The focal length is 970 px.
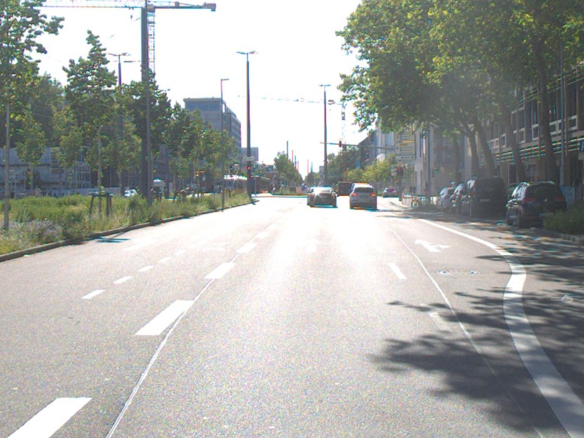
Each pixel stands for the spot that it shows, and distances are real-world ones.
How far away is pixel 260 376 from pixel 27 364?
2077 mm

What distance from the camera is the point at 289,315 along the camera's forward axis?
1137cm

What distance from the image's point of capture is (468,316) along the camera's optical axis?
37.4 ft

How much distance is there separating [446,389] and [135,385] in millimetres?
2399

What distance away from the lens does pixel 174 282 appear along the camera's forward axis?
15.2m

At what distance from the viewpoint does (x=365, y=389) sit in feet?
24.2

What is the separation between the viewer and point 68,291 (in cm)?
1387

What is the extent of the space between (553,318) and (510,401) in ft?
14.6

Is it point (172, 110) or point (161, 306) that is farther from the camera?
point (172, 110)

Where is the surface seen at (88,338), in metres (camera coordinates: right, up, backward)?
(-2.02, -1.14, -9.75)

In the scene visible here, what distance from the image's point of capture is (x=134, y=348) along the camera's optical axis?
916 centimetres

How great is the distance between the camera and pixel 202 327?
34.6 feet

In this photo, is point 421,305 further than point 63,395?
Yes

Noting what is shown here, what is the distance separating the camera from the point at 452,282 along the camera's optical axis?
15.3 meters

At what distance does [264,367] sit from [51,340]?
2.64m

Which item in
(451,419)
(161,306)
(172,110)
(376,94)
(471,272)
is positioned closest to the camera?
(451,419)

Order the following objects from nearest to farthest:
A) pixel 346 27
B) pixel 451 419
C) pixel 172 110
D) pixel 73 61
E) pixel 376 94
1. pixel 451 419
2. pixel 73 61
3. pixel 172 110
4. pixel 346 27
5. pixel 376 94

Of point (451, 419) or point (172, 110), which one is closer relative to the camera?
point (451, 419)

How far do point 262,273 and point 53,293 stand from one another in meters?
4.05

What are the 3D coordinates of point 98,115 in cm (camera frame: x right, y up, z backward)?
(-631, 322, -3168)

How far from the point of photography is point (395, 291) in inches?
544

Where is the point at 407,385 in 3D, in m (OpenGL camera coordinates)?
(0.89, -1.22, -7.50)

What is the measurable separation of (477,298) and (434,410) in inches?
259
